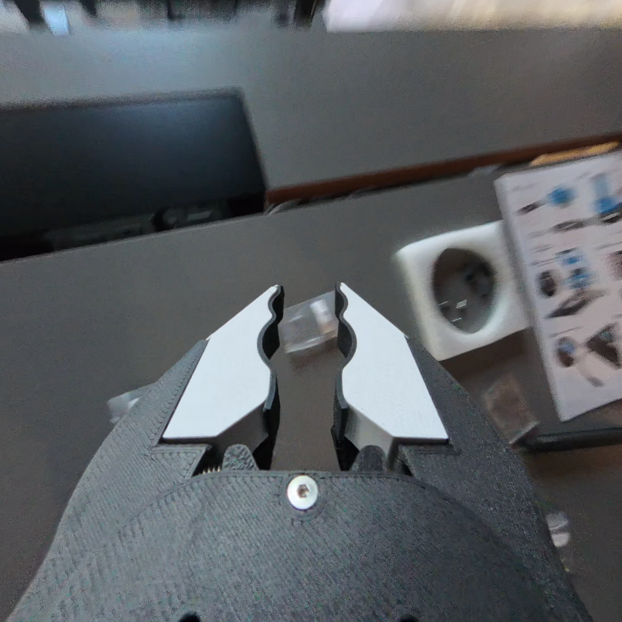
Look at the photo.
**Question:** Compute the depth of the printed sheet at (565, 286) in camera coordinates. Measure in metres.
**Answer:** 0.31

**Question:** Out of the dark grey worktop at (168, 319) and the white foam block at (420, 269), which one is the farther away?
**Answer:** white foam block

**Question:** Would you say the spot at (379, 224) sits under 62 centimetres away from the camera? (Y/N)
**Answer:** Y

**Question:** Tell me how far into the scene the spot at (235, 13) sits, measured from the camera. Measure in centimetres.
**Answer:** 129

